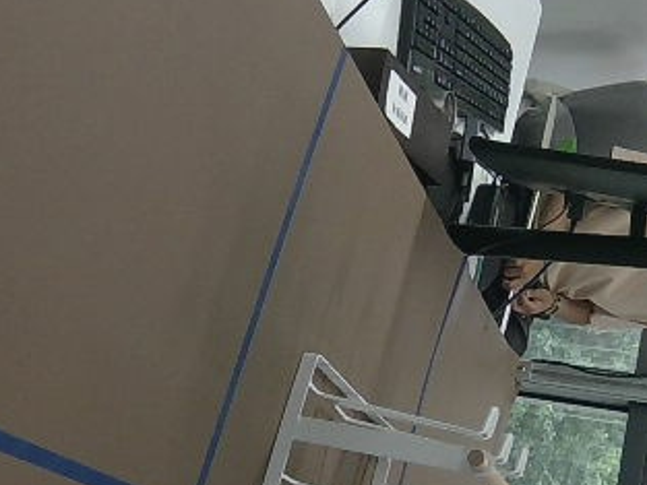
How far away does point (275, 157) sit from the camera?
0.73 metres

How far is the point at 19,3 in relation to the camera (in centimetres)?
49.5

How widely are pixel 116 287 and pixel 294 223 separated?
0.21 metres

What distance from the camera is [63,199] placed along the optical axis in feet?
1.74

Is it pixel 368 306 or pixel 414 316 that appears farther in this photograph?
pixel 414 316

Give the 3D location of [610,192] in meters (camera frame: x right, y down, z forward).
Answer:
(0.333, -0.059, 1.095)

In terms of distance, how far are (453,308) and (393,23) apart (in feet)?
1.14

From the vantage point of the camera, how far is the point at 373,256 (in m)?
0.91

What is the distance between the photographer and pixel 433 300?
106.8 cm

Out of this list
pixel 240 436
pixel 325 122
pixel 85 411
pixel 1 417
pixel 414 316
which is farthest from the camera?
pixel 414 316

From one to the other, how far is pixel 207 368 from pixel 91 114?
20.4cm

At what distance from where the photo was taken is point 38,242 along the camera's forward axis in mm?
519

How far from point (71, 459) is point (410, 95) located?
61.7 cm

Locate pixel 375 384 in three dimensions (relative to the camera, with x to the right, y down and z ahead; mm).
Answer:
(51, 141, 944)

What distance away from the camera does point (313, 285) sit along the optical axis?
80.4 centimetres

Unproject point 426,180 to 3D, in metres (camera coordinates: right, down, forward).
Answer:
(0.123, -0.074, 1.149)

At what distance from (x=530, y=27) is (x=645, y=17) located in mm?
1012

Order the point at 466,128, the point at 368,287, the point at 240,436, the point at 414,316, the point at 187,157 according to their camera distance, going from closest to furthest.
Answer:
the point at 187,157 → the point at 240,436 → the point at 368,287 → the point at 414,316 → the point at 466,128

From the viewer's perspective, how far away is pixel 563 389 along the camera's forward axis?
1.41 m

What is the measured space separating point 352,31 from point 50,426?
63.5cm

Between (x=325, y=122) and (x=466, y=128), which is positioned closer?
(x=325, y=122)

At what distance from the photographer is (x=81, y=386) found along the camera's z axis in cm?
55.7

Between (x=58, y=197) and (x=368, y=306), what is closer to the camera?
(x=58, y=197)
